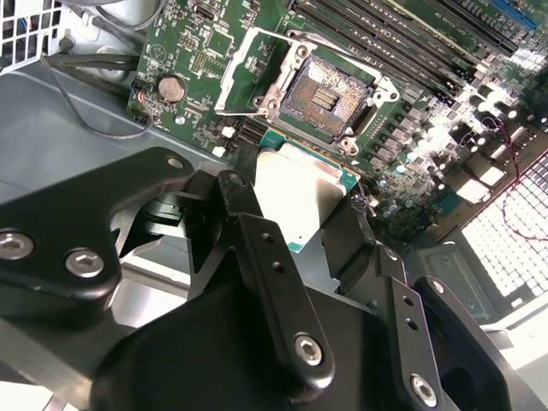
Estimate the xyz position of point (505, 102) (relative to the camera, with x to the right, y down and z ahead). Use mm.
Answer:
(188, -82, 270)

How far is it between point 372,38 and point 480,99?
0.341 feet

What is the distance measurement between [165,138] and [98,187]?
224 millimetres

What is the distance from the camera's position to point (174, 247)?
201mm

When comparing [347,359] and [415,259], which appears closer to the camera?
[347,359]

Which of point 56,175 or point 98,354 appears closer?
point 98,354

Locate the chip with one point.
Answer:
(295, 184)

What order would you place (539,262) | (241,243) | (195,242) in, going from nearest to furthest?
(241,243), (195,242), (539,262)

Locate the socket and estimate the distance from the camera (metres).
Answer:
(321, 95), 0.271 metres

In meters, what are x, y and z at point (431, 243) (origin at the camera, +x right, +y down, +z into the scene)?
(0.153, 0.038, 0.324)

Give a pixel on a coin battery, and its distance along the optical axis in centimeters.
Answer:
(171,86), 26.8 centimeters

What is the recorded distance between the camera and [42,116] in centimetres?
24.2

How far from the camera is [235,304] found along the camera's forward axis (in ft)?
0.251

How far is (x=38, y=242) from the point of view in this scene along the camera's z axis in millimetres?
62

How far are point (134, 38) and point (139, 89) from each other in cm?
4.4

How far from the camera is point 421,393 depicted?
0.068 m

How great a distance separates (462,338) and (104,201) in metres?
0.105

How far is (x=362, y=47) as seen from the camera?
0.819ft

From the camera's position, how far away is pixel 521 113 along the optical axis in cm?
27.0

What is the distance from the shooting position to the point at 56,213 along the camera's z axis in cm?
7.0
